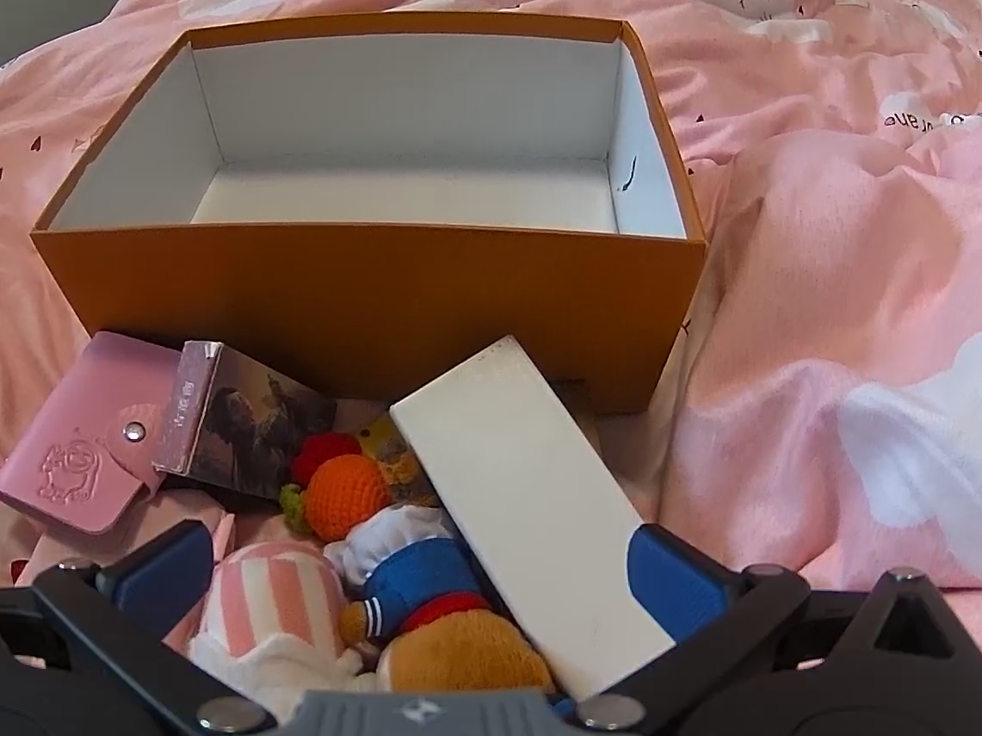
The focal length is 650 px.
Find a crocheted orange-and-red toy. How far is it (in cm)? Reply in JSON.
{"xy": [344, 484], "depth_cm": 27.4}
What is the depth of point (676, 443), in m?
0.258
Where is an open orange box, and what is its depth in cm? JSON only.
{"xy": [383, 303], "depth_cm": 26.4}
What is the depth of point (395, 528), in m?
0.241
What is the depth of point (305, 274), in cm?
25.4
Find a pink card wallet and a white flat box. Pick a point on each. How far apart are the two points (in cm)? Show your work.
Pink card wallet: at (86, 462), depth ≈ 25.1 cm
White flat box: at (534, 505), depth ≈ 23.2 cm
Offset across the image ≈ 18.6 cm
Depth offset = 25.1 − 23.2 = 1.9 cm
Distance = √(offset across the image² + depth offset²) = √(18.6² + 1.9²) = 18.7 cm
